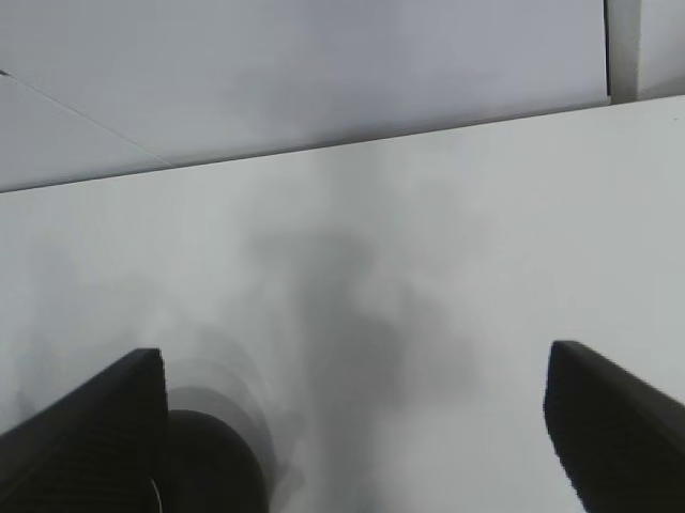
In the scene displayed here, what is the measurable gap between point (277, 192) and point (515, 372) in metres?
0.24

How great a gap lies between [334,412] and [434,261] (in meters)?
0.13

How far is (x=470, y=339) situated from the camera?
1.185 ft

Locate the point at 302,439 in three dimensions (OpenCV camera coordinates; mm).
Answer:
(-29, 145, 387)

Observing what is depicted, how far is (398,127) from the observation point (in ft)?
1.53

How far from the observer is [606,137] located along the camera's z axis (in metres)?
0.37

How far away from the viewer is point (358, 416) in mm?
376

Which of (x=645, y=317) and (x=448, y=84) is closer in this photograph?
(x=645, y=317)

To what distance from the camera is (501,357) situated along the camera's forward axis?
0.35m

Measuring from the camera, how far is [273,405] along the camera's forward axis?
40.4 cm

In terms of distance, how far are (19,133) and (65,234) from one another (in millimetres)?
118

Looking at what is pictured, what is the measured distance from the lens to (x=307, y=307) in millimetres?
419

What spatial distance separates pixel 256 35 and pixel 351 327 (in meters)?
0.22

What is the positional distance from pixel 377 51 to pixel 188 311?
264 millimetres

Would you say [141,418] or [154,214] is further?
[154,214]

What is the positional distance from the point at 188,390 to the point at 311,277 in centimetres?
13.7

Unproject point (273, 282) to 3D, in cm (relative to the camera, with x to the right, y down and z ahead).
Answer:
(-5.7, 3.7, 43.9)

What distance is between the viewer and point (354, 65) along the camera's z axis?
39.0 cm

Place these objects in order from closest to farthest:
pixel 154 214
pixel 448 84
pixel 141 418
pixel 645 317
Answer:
pixel 141 418
pixel 645 317
pixel 448 84
pixel 154 214

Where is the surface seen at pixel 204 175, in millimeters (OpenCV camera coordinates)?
(-130, -59, 506)

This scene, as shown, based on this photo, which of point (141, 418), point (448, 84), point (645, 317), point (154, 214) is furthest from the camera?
point (154, 214)

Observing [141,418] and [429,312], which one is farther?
[429,312]

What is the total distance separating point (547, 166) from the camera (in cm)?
38.0
